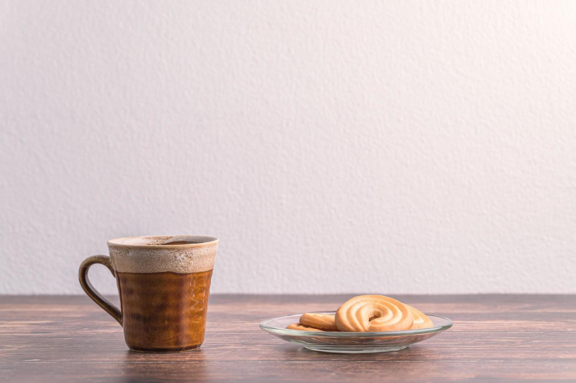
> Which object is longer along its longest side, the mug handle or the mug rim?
the mug rim
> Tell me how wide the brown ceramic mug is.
about 3.6 inches
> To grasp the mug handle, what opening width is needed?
about 1.1 inches
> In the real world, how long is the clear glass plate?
about 5.6 inches
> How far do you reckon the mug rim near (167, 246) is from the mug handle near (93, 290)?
about 3.3 inches
